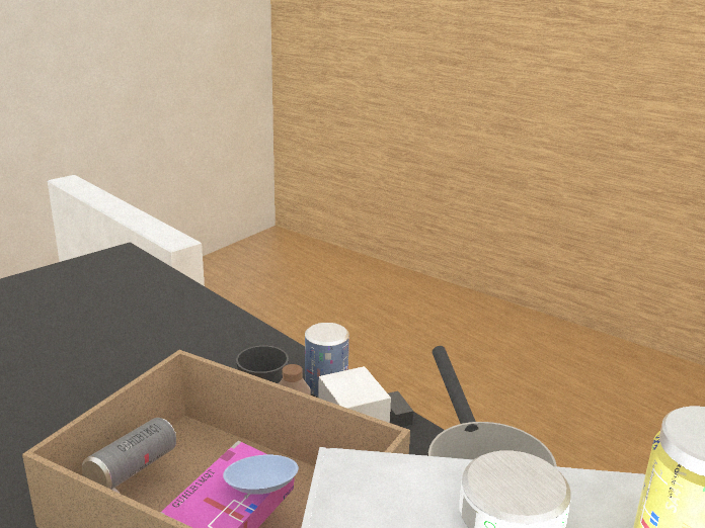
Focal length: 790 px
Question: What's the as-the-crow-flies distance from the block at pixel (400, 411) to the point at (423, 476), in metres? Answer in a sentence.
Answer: The distance is about 0.59 m.

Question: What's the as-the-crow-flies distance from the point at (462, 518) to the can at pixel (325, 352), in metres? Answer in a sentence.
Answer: The distance is about 0.68 m.

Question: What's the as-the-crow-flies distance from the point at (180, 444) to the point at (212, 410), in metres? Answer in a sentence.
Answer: The distance is about 0.07 m.

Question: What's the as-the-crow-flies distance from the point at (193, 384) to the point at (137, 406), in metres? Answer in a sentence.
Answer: The distance is about 0.10 m.

